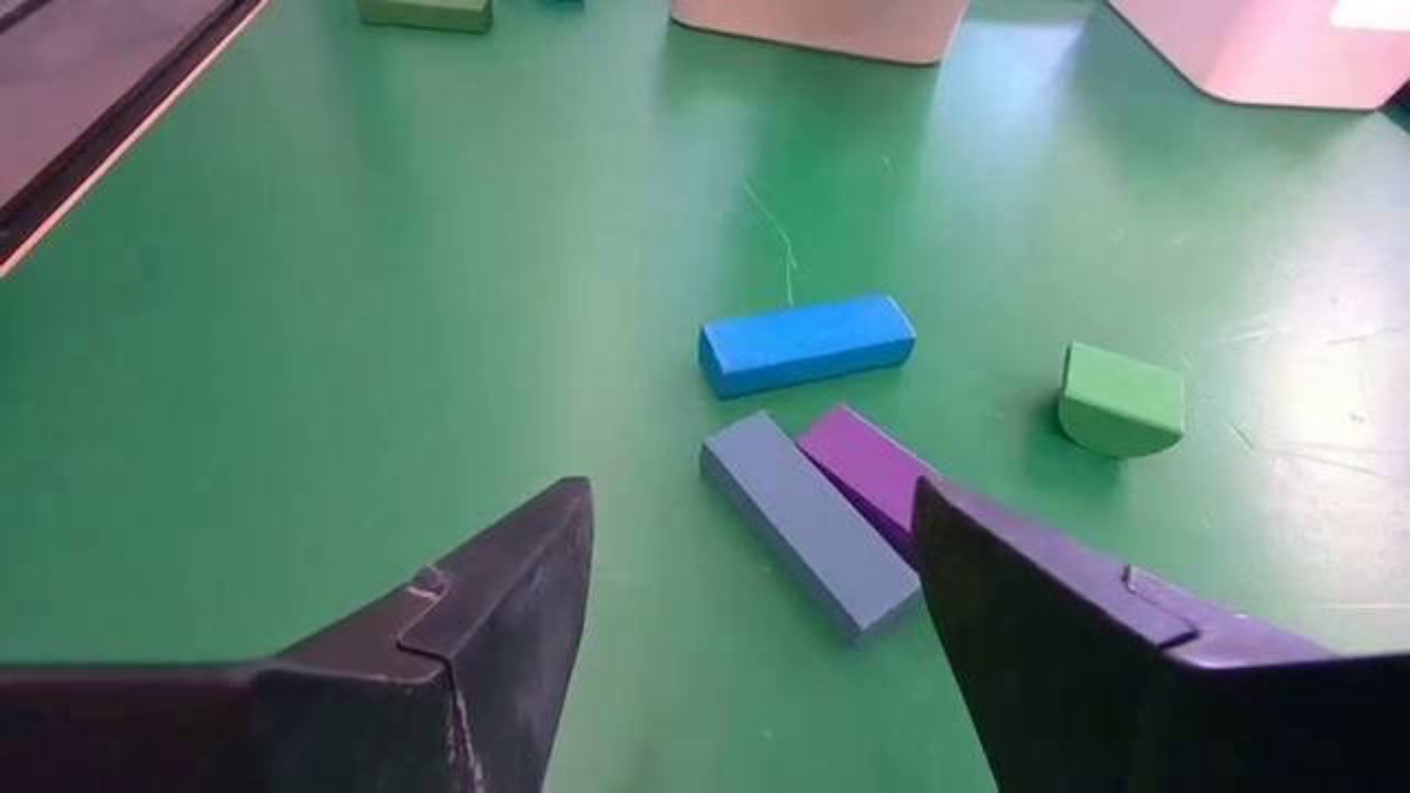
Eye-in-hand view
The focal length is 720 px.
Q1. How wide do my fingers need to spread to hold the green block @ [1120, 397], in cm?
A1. Roughly 3.9cm.

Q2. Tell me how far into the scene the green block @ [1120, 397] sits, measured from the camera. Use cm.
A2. Roughly 23.7cm.

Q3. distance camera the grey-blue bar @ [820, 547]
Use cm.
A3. Roughly 20.0cm.

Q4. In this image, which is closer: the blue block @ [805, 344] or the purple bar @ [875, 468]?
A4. The purple bar.

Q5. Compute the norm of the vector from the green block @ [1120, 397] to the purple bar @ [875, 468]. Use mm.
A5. Roughly 91mm.

